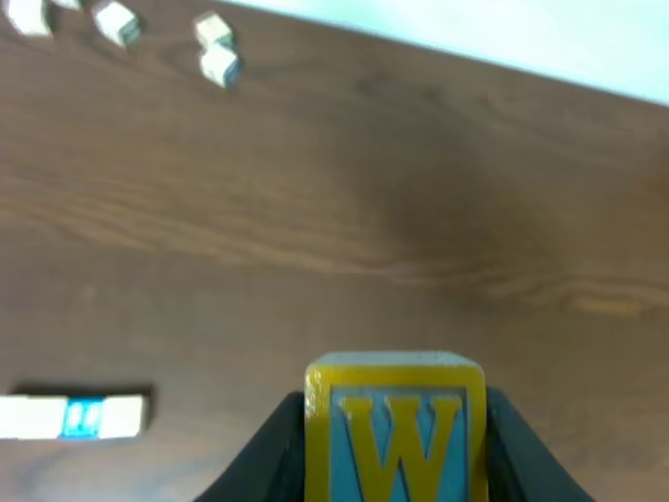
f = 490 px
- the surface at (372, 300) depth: 54.1cm
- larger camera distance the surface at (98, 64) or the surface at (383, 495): the surface at (98, 64)
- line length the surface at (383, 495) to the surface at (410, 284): 48.2cm
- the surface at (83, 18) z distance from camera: 61.7cm
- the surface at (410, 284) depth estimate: 55.4cm
